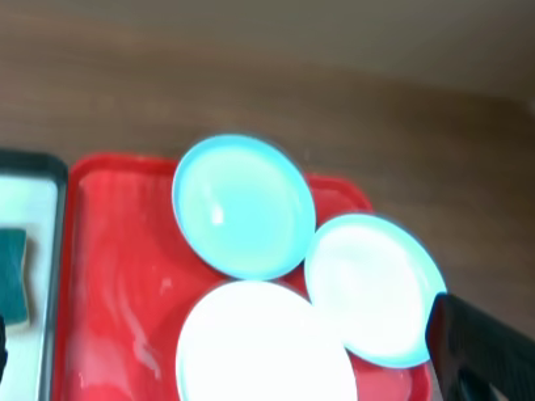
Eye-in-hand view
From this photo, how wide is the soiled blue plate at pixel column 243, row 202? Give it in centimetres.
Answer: 18.2 cm.
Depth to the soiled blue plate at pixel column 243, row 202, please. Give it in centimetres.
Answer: 52.9 cm.
